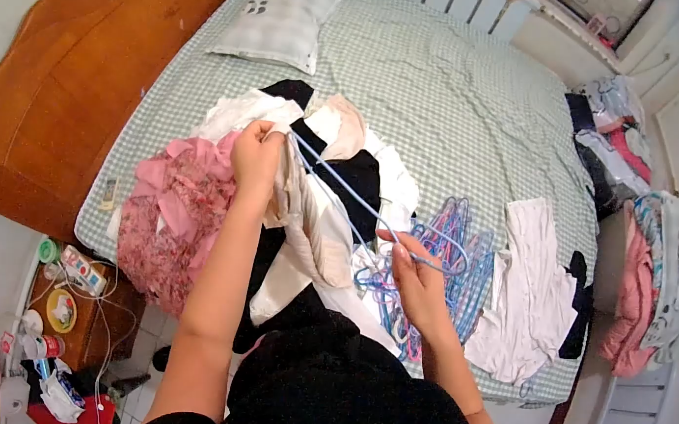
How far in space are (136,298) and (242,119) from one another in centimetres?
89.2

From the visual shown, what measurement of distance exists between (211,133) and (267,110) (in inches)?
7.43

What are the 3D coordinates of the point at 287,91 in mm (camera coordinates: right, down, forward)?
(-186, -454, 1064)

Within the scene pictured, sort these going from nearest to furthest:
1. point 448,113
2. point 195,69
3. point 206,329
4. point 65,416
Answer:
point 206,329, point 65,416, point 195,69, point 448,113

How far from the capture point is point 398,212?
918 mm

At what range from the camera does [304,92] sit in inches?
42.11

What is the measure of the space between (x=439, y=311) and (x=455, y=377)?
0.11 metres

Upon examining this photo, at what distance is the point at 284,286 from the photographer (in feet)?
2.50

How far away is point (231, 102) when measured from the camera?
0.98 m

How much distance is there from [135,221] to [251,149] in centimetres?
70.0

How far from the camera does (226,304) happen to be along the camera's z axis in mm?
349

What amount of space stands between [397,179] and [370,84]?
0.44 meters

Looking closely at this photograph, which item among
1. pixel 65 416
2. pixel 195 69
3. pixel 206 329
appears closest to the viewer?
pixel 206 329

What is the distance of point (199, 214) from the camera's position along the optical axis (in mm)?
737

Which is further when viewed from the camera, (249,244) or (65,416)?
(65,416)

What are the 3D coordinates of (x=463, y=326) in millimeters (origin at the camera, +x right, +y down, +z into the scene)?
(422, 369, 892)

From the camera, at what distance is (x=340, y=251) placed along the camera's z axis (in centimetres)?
82.9

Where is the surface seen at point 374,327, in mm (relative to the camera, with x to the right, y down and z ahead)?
(109, 327, 821)

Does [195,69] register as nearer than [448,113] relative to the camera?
Yes

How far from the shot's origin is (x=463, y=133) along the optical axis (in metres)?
1.12

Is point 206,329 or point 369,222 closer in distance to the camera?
point 206,329

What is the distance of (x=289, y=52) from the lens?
1.08m

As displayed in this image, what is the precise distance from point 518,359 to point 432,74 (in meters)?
1.19
